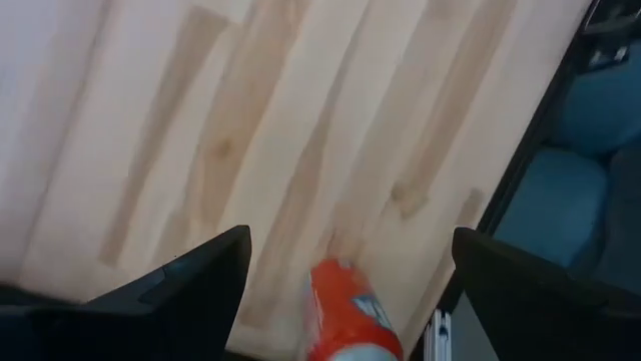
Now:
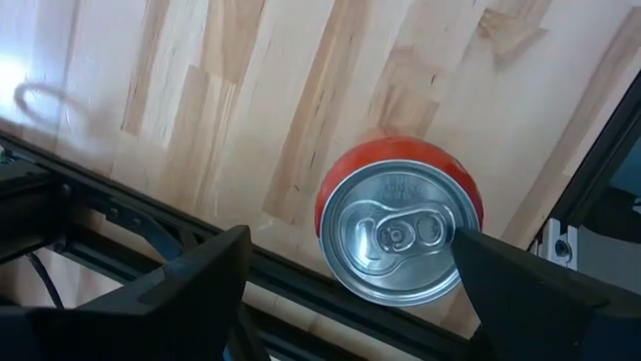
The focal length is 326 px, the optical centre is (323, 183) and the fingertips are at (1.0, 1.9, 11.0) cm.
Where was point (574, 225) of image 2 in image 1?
[450, 311]
